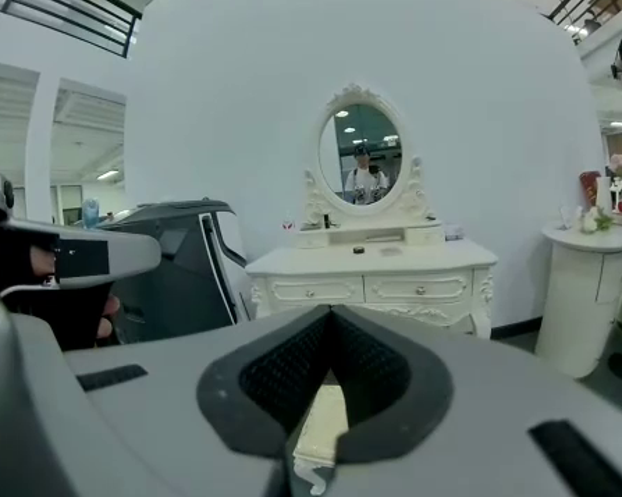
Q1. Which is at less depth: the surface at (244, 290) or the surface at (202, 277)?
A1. surface at (202, 277)

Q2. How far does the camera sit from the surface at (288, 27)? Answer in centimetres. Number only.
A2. 82.0

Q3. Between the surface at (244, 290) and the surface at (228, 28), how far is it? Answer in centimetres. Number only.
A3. 165.1

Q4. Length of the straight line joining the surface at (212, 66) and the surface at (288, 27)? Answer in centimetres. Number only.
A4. 55.5

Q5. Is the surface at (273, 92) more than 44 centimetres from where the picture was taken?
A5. yes

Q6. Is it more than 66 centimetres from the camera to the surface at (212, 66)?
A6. yes

